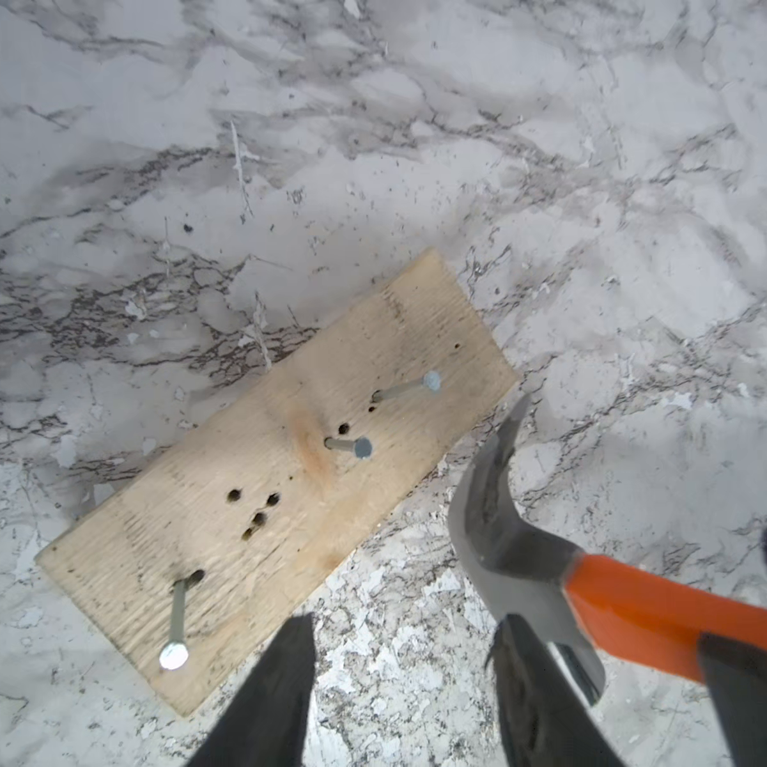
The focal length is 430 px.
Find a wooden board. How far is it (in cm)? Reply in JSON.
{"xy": [169, 528], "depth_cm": 16.5}
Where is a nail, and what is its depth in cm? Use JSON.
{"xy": [429, 381], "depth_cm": 19.0}
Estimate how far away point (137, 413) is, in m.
0.20
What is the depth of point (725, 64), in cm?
37.1
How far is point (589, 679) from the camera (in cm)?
14.3
